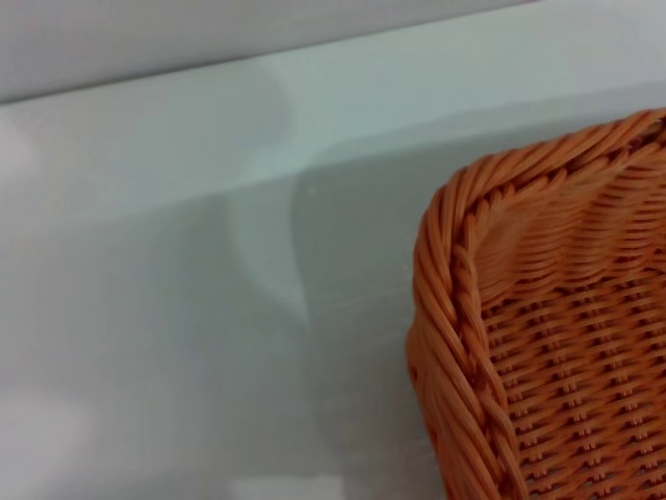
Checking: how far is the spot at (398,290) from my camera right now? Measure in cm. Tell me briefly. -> 25.7 cm or so.
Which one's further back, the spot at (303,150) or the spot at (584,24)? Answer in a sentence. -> The spot at (584,24) is farther.
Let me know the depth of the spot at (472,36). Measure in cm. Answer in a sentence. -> The depth is 29.1 cm.
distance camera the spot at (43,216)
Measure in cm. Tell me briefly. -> 23.3 cm.
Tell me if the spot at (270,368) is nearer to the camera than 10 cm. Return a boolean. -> False
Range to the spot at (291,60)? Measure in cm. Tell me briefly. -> Depth: 26.7 cm.
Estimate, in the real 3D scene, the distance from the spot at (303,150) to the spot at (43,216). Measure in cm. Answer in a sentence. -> I'd say 10.2 cm.
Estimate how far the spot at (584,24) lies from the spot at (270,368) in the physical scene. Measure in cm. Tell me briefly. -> Approximately 22.1 cm.
